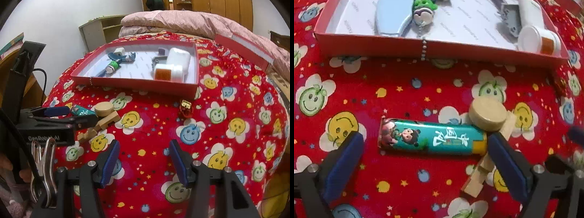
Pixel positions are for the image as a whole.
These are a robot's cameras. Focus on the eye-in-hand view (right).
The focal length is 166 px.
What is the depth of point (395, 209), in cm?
9.4
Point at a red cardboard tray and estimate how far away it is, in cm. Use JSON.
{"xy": [439, 50], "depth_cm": 13.2}
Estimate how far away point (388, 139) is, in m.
0.107
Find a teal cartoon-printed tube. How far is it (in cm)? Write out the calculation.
Position in the image: (432, 140)
Opposite edges: (431, 154), (433, 122)
Size in pixels = sqrt((433 - 431)**2 + (154 - 122)**2) = 32 px
True size ~ 2.2 cm
Depth = focal length * true size / size in pixels = 166 * 2.2 / 32 = 11.4 cm
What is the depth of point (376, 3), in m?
0.160
